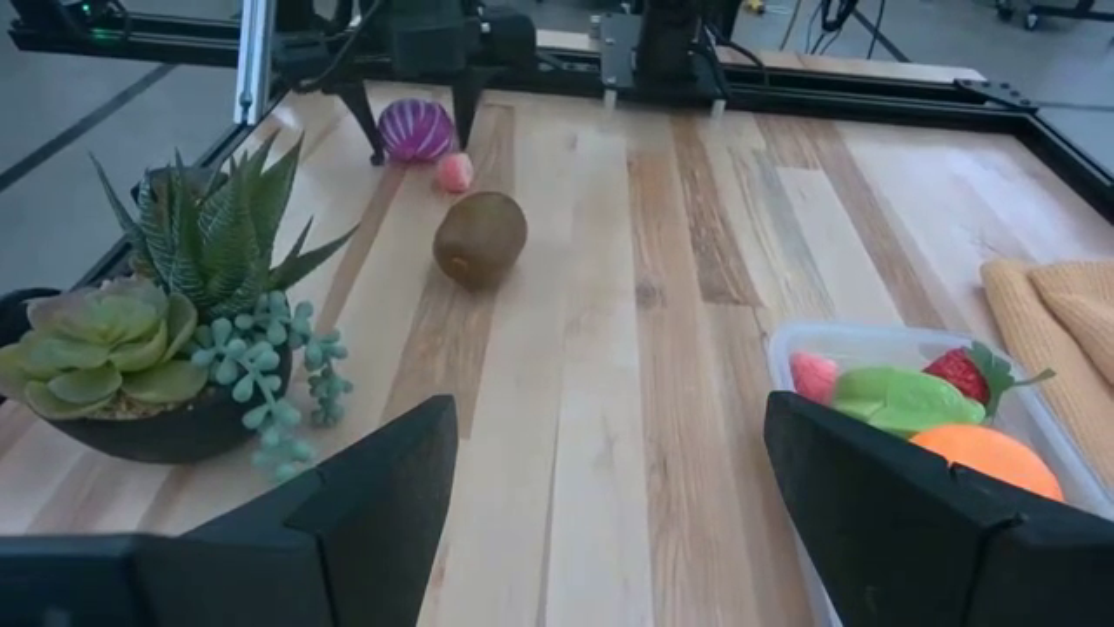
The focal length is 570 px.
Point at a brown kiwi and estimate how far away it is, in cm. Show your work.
Location: (481, 232)
Edges: (455, 279), (505, 195)
Span in the image = √((505 − 455)² + (279 − 195)²) = 98 px
True span ≈ 6.2 cm
Distance = focal length × true span / span in the image = 570 × 6.2 / 98 = 36.1 cm
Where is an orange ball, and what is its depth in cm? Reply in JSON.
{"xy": [977, 446], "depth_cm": 20.2}
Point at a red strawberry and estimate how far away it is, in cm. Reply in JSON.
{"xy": [972, 368], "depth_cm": 25.9}
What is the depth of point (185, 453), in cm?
24.2
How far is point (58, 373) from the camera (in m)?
0.201
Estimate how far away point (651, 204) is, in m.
0.439
